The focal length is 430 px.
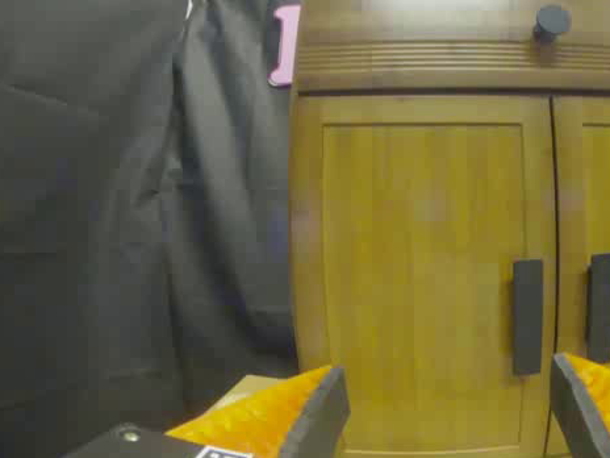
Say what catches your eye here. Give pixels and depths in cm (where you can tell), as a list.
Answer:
- wooden double-door shoe cabinet (514,67): 27.6 cm
- round knob (552,21)
- dark vertical handle (526,316): 28.7 cm

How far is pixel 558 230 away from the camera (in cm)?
28.4

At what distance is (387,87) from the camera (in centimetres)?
30.4

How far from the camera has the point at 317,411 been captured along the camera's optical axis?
123mm

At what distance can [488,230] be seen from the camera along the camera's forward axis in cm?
29.8

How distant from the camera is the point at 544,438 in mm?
306

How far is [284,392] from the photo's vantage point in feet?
0.434

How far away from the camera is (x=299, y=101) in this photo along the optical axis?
321 mm

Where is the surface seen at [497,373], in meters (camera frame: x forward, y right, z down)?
(0.310, 0.149, 0.145)

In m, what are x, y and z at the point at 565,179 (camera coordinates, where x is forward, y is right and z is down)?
(0.275, 0.198, -0.038)

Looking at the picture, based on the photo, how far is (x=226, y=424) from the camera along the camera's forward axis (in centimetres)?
11.3

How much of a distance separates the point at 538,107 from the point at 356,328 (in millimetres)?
248
